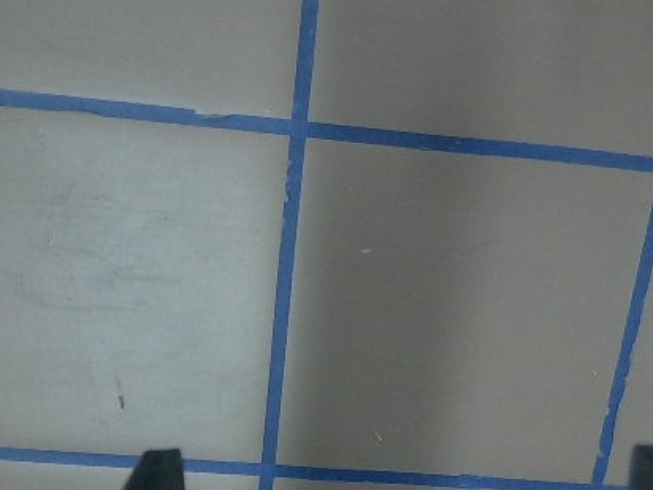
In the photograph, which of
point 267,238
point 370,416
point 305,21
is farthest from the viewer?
point 370,416

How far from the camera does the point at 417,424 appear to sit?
511 millimetres

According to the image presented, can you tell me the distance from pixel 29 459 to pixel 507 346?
1.105ft

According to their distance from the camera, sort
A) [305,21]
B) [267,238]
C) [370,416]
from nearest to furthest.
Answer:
[305,21]
[267,238]
[370,416]

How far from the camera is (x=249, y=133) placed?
0.462m

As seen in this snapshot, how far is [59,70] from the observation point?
0.451 meters

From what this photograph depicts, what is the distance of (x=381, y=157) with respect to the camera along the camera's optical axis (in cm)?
46.7

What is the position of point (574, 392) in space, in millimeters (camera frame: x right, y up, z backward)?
(173, -103, -508)

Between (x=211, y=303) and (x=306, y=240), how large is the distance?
0.247 feet

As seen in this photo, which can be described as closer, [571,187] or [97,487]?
[571,187]

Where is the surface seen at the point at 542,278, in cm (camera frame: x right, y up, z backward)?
(14.4, -2.2, -48.8)

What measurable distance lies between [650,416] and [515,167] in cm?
20.8

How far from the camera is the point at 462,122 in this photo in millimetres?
463

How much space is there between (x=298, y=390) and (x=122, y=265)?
14.3 cm

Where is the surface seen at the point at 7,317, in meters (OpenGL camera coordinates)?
(-0.206, -0.047, -0.485)

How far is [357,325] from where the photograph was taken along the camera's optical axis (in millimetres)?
492

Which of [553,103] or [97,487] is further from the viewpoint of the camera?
[97,487]

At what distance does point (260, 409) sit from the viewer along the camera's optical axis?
1.657ft

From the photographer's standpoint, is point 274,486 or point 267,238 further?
point 274,486

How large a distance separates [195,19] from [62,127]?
0.341ft

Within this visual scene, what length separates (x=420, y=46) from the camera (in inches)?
17.79

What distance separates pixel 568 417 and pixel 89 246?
0.345 meters

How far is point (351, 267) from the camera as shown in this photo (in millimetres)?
483
